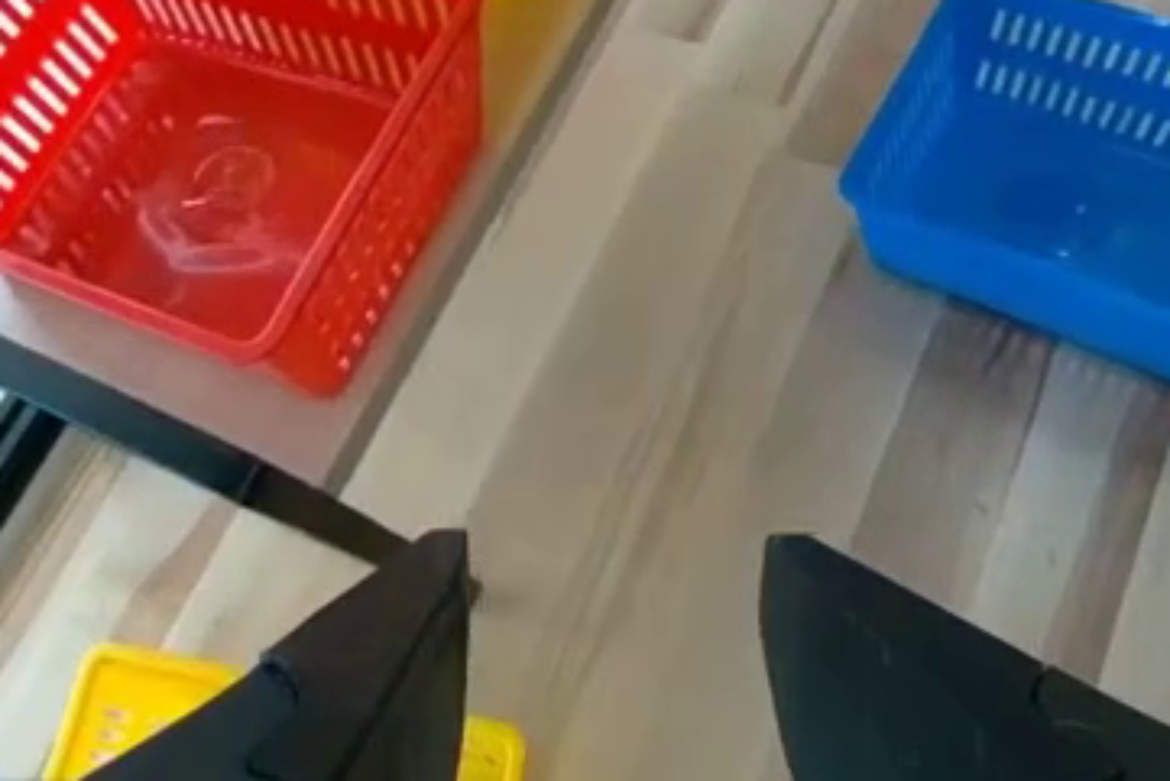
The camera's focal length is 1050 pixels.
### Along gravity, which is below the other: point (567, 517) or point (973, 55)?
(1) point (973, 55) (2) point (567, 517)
2

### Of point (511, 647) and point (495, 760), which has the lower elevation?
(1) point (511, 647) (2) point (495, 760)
1

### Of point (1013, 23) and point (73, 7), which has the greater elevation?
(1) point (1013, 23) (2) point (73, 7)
2

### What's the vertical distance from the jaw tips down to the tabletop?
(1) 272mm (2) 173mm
1

